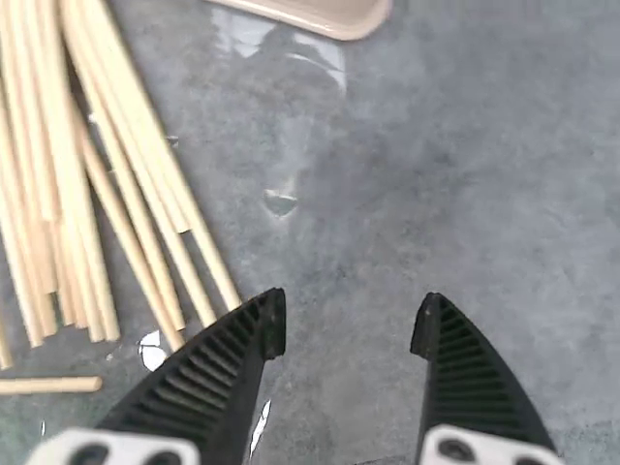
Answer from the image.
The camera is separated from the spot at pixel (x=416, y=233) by 0.201 meters.
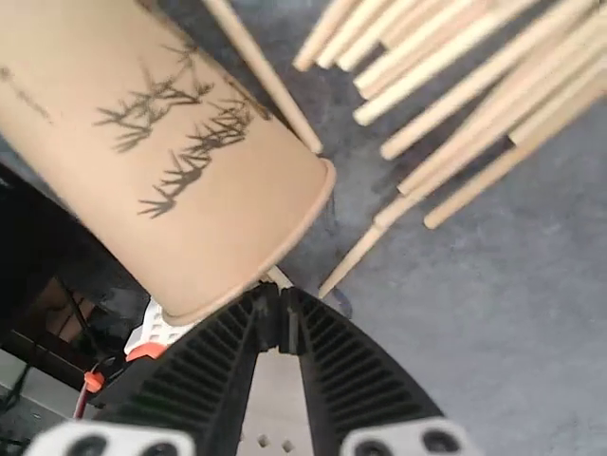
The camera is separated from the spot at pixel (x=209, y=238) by 0.117 meters.
